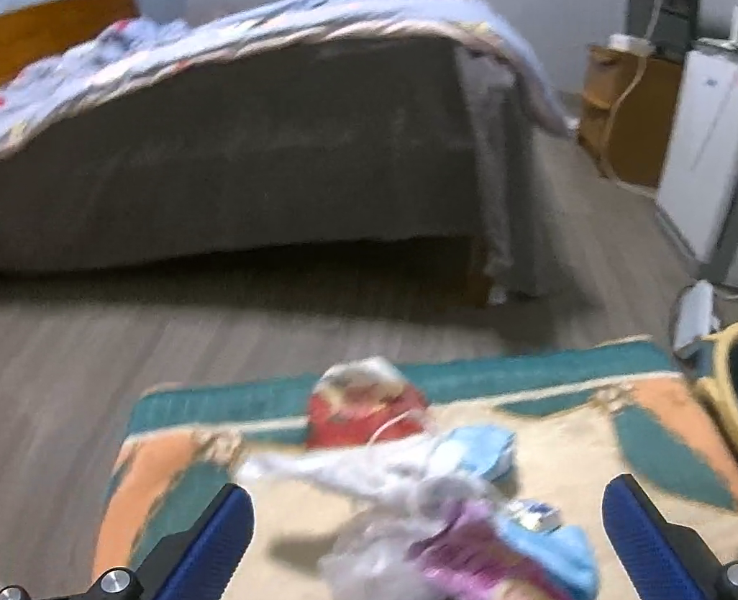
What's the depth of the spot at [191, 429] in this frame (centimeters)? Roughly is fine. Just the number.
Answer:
33
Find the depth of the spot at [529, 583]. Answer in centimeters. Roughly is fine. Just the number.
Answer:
18
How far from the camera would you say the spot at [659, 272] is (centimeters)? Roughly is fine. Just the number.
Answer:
91
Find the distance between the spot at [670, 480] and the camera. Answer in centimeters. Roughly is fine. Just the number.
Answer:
26
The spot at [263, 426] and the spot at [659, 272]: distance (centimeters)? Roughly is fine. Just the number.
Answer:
99
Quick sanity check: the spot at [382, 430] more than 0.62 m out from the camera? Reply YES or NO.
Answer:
NO
